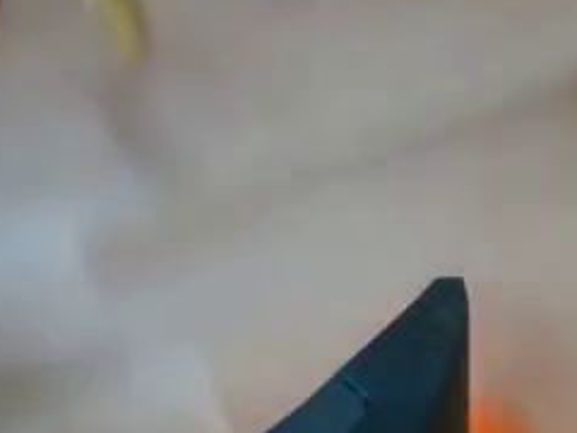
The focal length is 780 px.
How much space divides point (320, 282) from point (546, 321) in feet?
0.220

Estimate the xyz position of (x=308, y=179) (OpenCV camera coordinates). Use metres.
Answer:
(0.007, -0.011, 0.228)

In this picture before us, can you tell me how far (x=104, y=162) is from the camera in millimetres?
247

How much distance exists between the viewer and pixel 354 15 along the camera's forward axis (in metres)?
0.212

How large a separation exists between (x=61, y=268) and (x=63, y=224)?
1.4 centimetres

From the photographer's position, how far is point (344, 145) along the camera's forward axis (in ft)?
0.729

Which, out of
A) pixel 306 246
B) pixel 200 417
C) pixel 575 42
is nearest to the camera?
pixel 575 42

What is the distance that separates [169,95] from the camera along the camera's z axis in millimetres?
235

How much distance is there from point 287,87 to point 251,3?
0.082 ft

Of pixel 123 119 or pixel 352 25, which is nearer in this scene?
pixel 352 25

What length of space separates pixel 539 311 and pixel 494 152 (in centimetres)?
4.8

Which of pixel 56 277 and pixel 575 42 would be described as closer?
pixel 575 42

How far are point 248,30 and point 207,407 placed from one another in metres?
0.118

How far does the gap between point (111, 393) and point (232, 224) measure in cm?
7.2

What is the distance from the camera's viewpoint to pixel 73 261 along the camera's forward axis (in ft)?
0.852

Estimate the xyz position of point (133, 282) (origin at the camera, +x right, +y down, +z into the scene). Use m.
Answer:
(-0.045, 0.020, 0.255)

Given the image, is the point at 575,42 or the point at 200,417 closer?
the point at 575,42

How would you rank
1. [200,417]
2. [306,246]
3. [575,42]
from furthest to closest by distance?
[200,417] → [306,246] → [575,42]

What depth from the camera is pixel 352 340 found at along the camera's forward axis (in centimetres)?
23.7

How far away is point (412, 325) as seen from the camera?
8.8cm

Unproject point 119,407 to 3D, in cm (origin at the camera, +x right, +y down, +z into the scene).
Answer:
(-5.1, 6.0, 26.9)

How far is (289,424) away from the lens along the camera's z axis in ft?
0.223

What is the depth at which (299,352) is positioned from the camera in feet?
0.798
